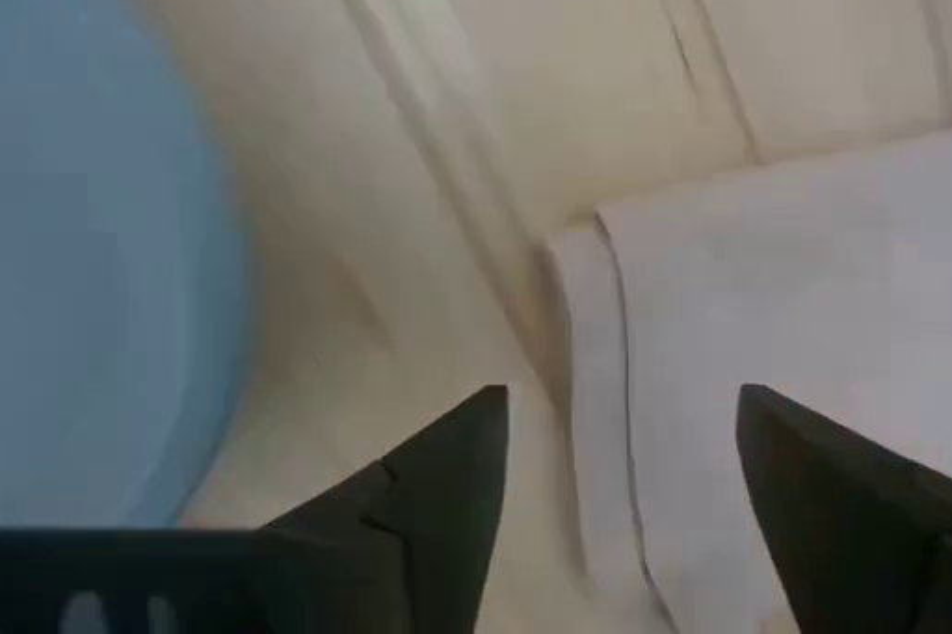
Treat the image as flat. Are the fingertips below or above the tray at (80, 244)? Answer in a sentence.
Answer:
In the image, the fingertips are below the tray at (80, 244).
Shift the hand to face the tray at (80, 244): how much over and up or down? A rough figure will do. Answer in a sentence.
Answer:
The offset is 10 centimetres to the left and 3 centimetres up.
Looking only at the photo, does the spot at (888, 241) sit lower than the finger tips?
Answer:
No.
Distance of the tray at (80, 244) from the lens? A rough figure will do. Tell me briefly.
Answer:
Depth: 11 centimetres.
